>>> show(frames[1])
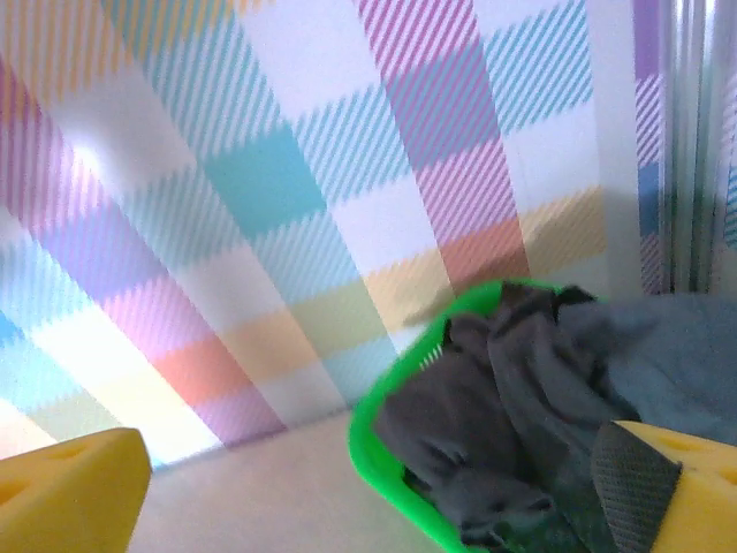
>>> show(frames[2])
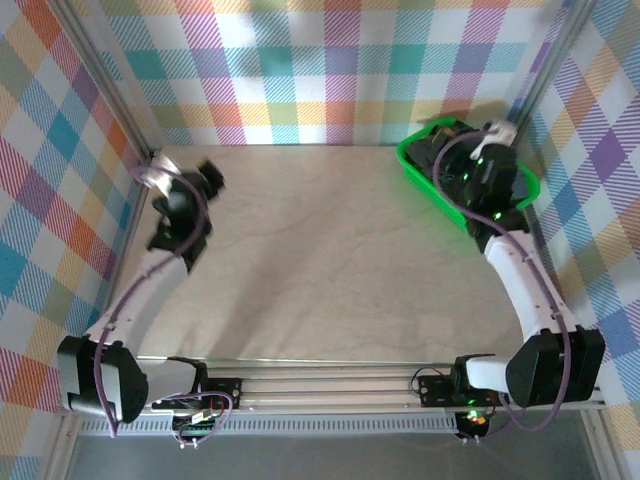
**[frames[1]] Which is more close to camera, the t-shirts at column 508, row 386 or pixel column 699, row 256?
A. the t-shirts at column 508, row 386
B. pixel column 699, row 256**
A.

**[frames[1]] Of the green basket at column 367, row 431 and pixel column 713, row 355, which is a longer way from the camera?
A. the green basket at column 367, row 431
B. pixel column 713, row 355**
A.

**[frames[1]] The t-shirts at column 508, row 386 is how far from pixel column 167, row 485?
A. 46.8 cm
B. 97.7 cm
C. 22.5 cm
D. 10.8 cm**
A.

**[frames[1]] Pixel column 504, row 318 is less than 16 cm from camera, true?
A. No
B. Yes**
A.

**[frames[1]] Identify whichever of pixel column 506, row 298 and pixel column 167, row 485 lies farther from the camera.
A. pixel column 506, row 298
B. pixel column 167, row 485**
B.

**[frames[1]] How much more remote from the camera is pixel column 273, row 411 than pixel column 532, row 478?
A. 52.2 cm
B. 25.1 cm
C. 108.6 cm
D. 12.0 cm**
B.

